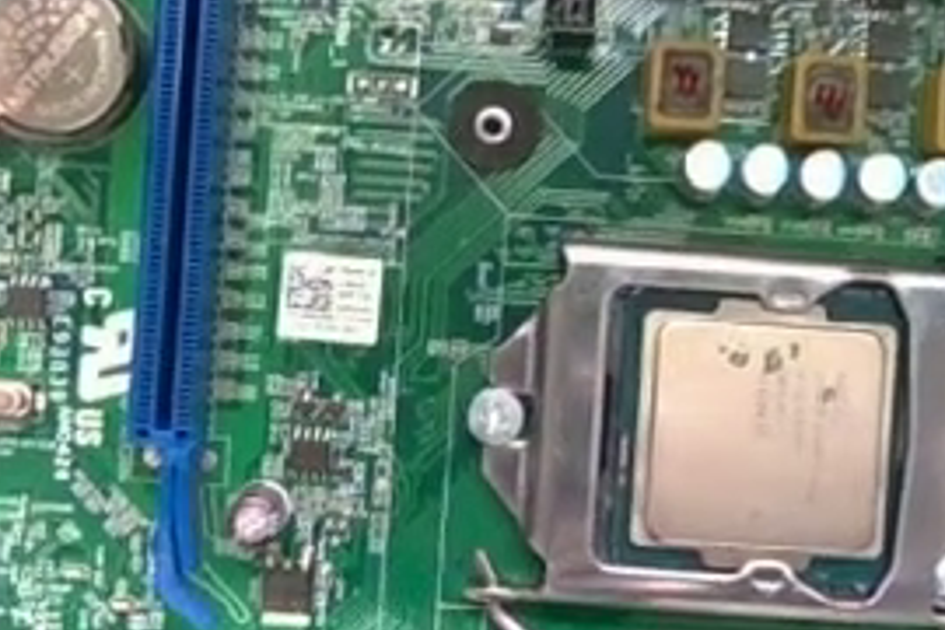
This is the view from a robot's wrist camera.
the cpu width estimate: 3.2 cm
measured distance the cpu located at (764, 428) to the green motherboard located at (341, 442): 5.5 cm
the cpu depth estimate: 17.8 cm
